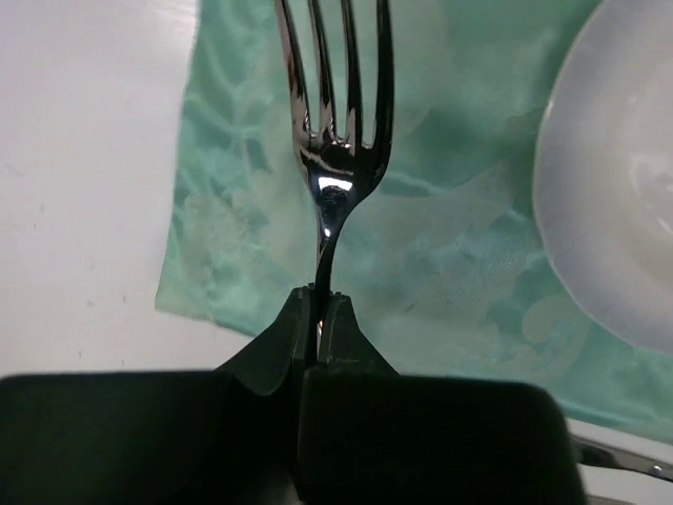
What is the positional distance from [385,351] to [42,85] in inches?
9.36

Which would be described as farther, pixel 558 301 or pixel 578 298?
pixel 558 301

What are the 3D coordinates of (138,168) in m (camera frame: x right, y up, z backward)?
(-0.109, 0.048, -0.227)

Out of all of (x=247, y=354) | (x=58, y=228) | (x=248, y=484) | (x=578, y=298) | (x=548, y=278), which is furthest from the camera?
(x=58, y=228)

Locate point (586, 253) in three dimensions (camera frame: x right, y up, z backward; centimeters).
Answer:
(11.6, 0.2, -19.1)

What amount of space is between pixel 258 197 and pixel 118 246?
0.324 ft

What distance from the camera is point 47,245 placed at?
25.6 cm

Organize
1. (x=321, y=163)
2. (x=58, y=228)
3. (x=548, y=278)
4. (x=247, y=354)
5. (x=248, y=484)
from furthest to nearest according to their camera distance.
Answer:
(x=58, y=228), (x=548, y=278), (x=321, y=163), (x=247, y=354), (x=248, y=484)

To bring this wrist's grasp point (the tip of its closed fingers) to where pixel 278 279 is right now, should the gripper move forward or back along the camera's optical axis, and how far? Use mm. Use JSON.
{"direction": "forward", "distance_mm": 92}

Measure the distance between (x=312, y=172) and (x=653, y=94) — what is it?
15.9cm

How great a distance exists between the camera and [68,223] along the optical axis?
24.7 centimetres

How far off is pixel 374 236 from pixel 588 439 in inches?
8.58

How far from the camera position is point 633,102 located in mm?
179

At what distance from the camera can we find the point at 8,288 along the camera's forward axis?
0.274 m

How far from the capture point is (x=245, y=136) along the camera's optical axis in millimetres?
208

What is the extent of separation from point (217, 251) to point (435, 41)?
0.511 feet

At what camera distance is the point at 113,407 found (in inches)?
1.29

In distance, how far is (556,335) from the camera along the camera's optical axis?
23.9cm

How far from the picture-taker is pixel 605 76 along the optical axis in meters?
0.161

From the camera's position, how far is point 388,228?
22.4 centimetres

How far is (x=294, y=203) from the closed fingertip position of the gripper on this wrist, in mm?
87

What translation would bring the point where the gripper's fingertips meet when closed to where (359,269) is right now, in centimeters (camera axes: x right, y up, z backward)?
(1.9, 0.9, -8.6)

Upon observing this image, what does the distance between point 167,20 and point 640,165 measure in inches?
9.19

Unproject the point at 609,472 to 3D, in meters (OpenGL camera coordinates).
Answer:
(0.201, -0.159, -0.300)

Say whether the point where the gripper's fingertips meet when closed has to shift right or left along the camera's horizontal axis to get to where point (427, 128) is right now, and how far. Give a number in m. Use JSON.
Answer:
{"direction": "right", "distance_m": 0.050}

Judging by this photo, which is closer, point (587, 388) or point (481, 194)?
point (481, 194)

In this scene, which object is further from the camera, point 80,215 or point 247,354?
point 80,215
